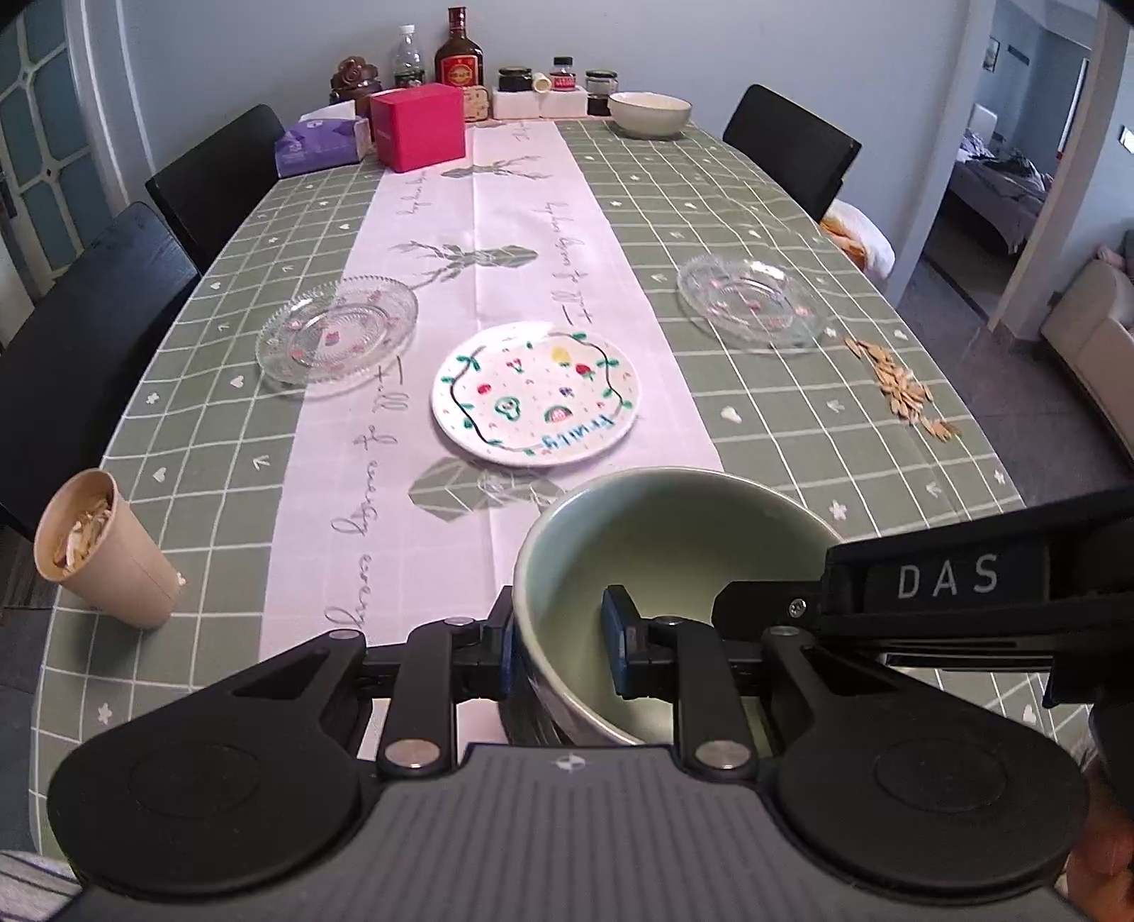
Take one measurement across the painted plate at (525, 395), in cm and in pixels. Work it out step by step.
True size ≈ 14.5 cm
Opposite edges: (433, 385), (637, 405)
Size in pixels = √((637 − 433)² + (405 − 385)²) = 205 px
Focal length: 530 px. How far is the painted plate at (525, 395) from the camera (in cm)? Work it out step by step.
Distance from the camera = focal length × true size / size in pixels = 530 × 14.5 / 205 = 37.5 cm
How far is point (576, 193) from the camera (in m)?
0.616
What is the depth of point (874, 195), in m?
1.153
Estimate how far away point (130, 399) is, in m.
0.367
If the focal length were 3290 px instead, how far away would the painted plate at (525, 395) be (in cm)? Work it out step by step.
Distance from the camera = focal length × true size / size in pixels = 3290 × 14.5 / 205 = 232.7 cm
